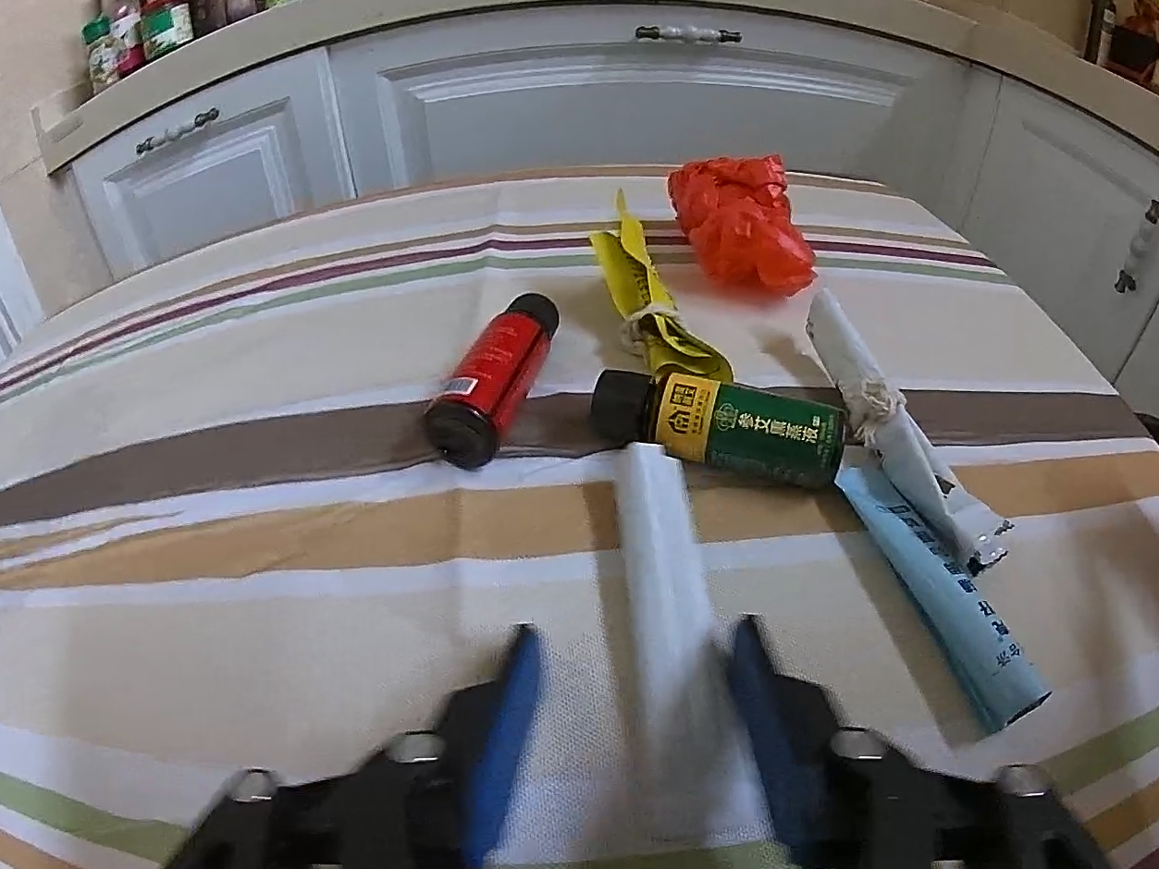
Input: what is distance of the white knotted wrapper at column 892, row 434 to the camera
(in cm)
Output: 15.6 cm
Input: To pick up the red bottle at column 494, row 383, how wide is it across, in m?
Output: 0.022 m
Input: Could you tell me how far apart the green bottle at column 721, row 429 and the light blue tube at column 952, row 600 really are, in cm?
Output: 7.4 cm
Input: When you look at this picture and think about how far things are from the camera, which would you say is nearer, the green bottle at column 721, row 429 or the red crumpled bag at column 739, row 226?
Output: the green bottle
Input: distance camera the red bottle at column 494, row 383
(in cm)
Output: 15.3 cm
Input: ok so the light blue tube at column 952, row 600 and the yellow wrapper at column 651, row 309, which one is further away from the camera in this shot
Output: the yellow wrapper
